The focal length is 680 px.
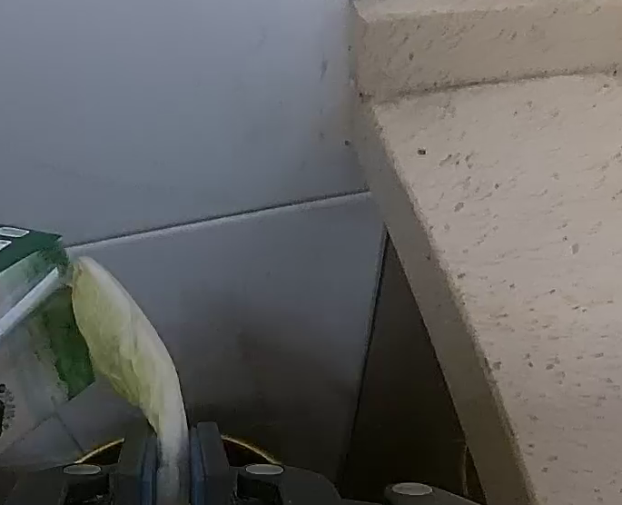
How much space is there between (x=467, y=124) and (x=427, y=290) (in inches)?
2.96

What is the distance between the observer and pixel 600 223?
0.244 m

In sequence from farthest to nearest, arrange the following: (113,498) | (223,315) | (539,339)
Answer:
(223,315) > (539,339) > (113,498)

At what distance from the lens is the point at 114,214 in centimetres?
32.3

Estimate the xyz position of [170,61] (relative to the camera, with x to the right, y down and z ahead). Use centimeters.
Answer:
(-5.5, -7.8, 26.5)

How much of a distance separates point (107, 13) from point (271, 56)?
0.071 m

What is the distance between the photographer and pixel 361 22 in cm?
26.0

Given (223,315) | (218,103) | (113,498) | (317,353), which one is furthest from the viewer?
(317,353)

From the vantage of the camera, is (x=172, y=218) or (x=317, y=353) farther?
(x=317, y=353)

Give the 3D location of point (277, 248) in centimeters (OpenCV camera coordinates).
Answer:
(-1.8, -0.2, 37.2)

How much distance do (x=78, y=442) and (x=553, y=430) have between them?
0.401 m

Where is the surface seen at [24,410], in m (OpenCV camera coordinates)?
(-0.083, 0.046, 0.182)

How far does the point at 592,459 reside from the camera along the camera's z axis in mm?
187

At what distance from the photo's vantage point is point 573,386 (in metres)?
0.202

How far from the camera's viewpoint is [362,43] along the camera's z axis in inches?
10.45

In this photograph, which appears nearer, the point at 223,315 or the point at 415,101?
the point at 415,101

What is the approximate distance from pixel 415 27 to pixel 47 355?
0.188 meters

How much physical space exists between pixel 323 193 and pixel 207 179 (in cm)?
6.2

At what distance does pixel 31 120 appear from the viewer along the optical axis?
10.51 inches

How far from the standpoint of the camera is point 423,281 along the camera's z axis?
25.3 centimetres

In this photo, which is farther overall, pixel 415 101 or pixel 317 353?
pixel 317 353

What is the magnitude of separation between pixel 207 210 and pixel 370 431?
0.264m

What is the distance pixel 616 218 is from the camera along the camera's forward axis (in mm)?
246
